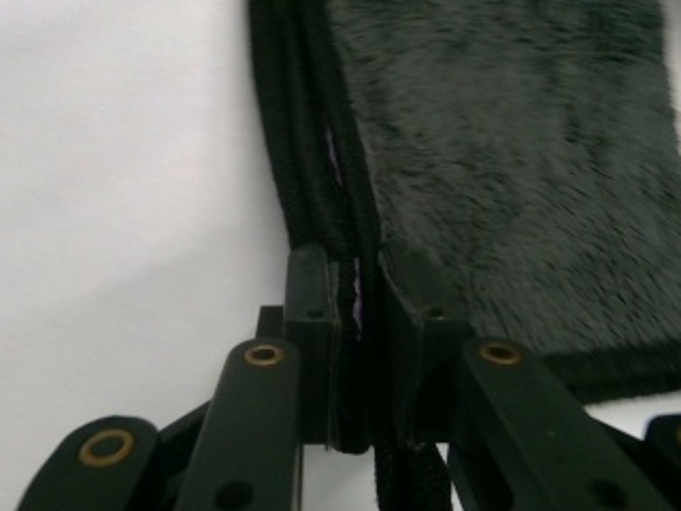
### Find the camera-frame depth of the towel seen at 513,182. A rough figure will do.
about 155 mm

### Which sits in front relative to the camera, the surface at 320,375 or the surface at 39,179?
the surface at 320,375

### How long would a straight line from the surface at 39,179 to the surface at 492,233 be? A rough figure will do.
about 128 mm

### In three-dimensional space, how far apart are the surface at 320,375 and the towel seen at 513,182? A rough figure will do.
about 108 mm

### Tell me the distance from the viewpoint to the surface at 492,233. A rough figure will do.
about 143 mm

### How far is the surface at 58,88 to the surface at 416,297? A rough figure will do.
about 116 mm

